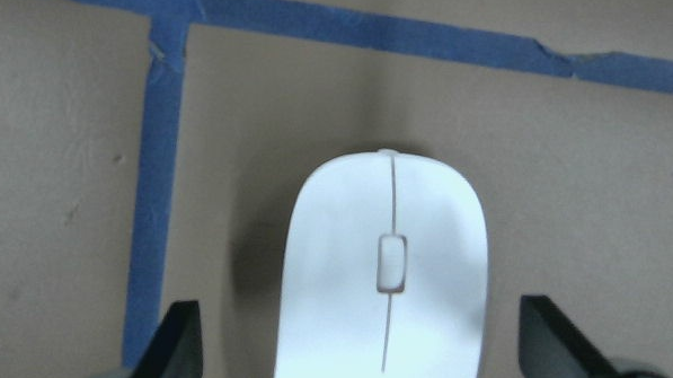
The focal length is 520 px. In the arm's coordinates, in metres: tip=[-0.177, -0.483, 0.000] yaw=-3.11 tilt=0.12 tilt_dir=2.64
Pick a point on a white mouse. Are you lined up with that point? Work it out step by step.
White mouse: at (381, 279)
Where the gripper would land: (356, 309)
Gap right in the picture ≈ 0.004 m
Gap up in the picture ≈ 0.019 m
Picture right, in the arm's axes = (cos(yaw), sin(yaw)) = (cos(-3.11), sin(-3.11)) = (-1.000, -0.032)
Picture up, in the arm's axes = (-sin(yaw), cos(yaw)) = (0.032, -1.000)
Move = gap right * picture right + gap up * picture up = 0.004 * (-1.000, -0.032) + 0.019 * (0.032, -1.000) = (-0.003, -0.019) m
Target = tip + move = (-0.177, -0.483) + (-0.003, -0.019) = (-0.180, -0.502) m
Distance to move = sqrt((-0.003)^2 + (-0.019)^2) = 0.019 m
Lined up (within 0.02 m)? 0.019 < 0.02, so yes
